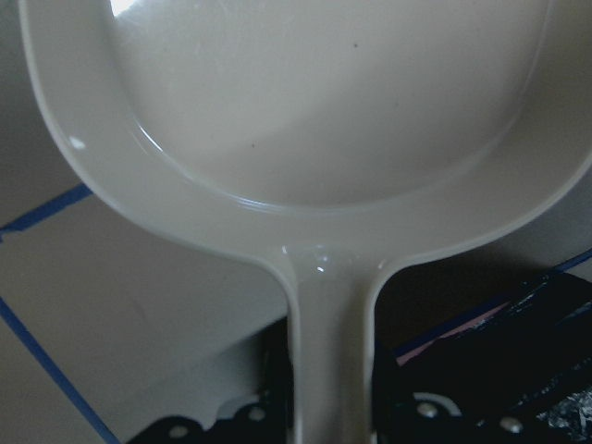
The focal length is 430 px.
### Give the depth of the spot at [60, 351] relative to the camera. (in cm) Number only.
34.0

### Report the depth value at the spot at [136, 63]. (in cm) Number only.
19.9

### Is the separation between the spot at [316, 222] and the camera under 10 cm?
No.

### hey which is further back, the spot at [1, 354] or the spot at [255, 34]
spot at [1, 354]

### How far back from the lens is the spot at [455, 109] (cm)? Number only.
20.6

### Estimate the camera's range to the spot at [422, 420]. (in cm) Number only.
10.9

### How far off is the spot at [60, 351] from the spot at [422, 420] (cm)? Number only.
32.3

